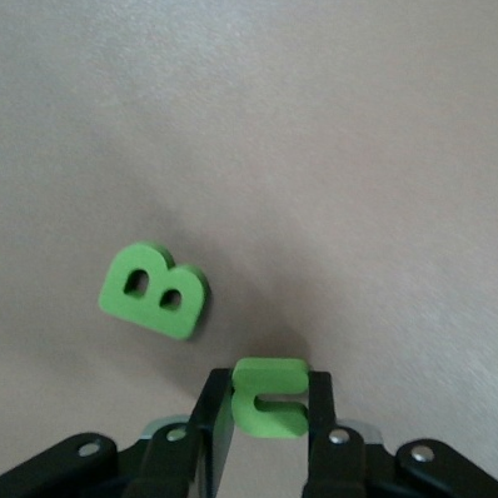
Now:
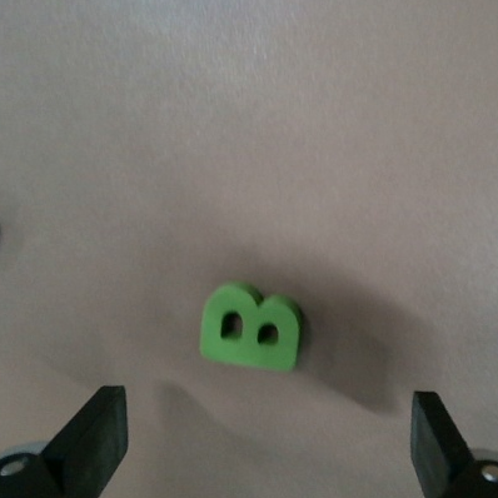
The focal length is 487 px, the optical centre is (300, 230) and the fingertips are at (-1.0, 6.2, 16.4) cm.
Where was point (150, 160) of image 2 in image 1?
[97, 103]
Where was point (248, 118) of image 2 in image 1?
[206, 88]
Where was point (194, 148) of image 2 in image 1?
[145, 101]
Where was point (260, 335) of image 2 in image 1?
[163, 299]
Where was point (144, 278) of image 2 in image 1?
[58, 216]
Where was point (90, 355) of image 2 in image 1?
out of view
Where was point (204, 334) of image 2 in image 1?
[107, 286]
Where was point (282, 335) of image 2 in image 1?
[184, 303]
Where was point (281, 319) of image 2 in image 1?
[187, 287]
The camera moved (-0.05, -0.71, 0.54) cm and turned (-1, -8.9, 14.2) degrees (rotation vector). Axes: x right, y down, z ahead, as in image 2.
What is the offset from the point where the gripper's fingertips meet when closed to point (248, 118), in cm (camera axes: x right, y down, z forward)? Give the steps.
Match in image 1: (206, 88)
Lens distortion: small
Corrected for the turn = (206, 88) rotated by (1, 8.9, -14.2) degrees = (250, 100)
Shift in y = 100 − 118 = -18 px
Pixels from centre = 100 − 230 = -130 px
Depth = (focal length × move down − pixels from centre × move ahead) / shift = (487 × (-0.71) − (-130) × 0.54) / (-18) = (-345.77 − (-70.2)) / (-18) = -275.57 / (-18) = 15.3 cm
Right of the camera = (x − centre x) × depth / focal length = (248 − 300) × 15.3 / 487 = -1.6 cm
Down from the camera = (y − centre y) × depth / focal length = (118 − 230) × 15.3 / 487 = -3.5 cm
Offset = (right, down, depth) − fingertips = (-1.6, -3.5, 15.3) − (-1.0, 6.2, 16.4) = (-0.6, -9.7, -1.1) cm
Between the fingers? no
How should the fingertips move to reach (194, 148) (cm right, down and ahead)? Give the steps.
Match in image 1: (145, 101)
Lens distortion: small
Corrected for the turn = (145, 101) rotated by (1, 8.9, -14.2) degrees = (197, 129)
Shift in y = 129 − 148 = -19 px
Pixels from centre = 129 − 230 = -101 px
Depth = (focal length × move down − pixels from centre × move ahead) / shift = (487 × (-0.71) − (-101) × 0.54) / (-19) = (-345.77 − (-54.54)) / (-19) = -291.23 / (-19) = 15.3 cm
Right of the camera = (x − centre x) × depth / focal length = (194 − 300) × 15.3 / 487 = -3.3 cm
Down from the camera = (y − centre y) × depth / focal length = (148 − 230) × 15.3 / 487 = -2.6 cm
Offset = (right, down, depth) − fingertips = (-3.3, -2.6, 15.3) − (-1.0, 6.2, 16.4) = (-2.3, -8.8, -1.1) cm
Between the fingers? no
